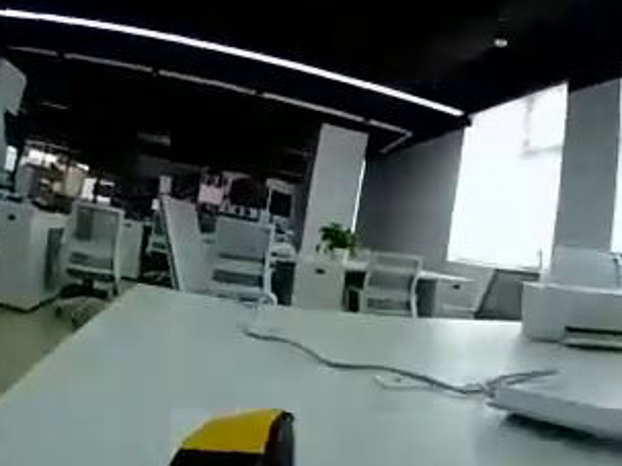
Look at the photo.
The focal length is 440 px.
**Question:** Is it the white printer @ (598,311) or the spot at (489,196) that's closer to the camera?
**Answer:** white printer @ (598,311)

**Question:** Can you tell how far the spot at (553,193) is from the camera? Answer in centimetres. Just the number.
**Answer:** 325

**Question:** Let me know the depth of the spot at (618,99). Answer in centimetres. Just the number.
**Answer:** 254

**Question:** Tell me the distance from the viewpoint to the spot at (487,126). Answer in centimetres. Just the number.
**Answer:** 434

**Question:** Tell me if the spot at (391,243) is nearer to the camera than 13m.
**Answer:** Yep

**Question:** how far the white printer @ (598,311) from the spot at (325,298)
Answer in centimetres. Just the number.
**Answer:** 245

